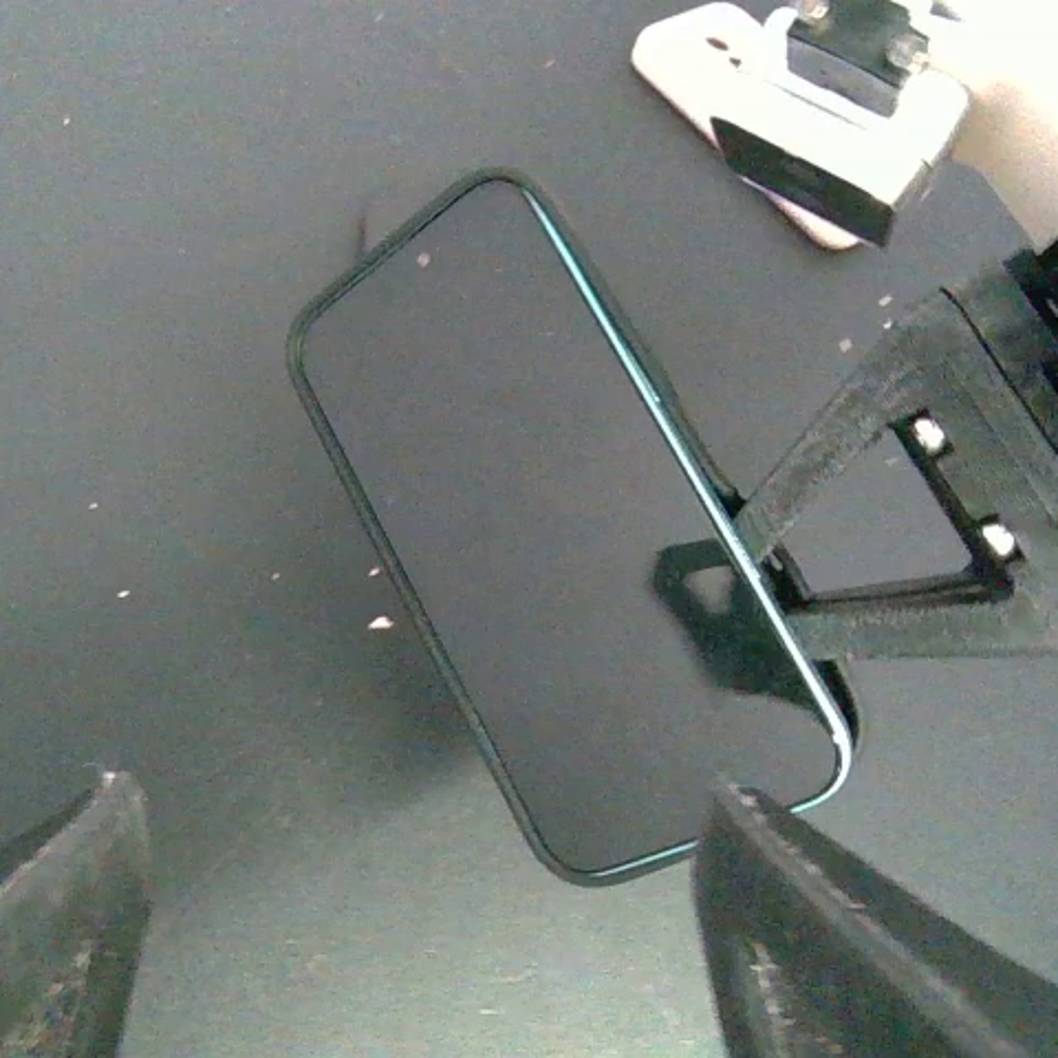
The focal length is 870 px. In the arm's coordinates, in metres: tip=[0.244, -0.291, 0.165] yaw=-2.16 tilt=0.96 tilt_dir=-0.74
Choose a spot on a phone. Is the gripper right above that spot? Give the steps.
Phone: at (530, 479)
Where the gripper would land: (302, 931)
Gap right in the picture ≈ 0.035 m
Gap up in the picture ≈ 0.086 m
Picture right, in the arm's axes = (cos(yaw), sin(yaw)) = (cos(-2.16), sin(-2.16)) = (-0.556, -0.831)
Picture up, in the arm's axes = (-sin(yaw), cos(yaw)) = (0.831, -0.556)
Move = gap right * picture right + gap up * picture up = 0.035 * (-0.556, -0.831) + 0.086 * (0.831, -0.556) = (0.052, -0.077) m
Goal = tip + move = (0.244, -0.291) + (0.052, -0.077) = (0.296, -0.368) m
Length of the move = sqrt(0.052^2 + (-0.077)^2) = 0.093 m
Lined up (within 0.02 m)? 0.093 >= 0.02, so no
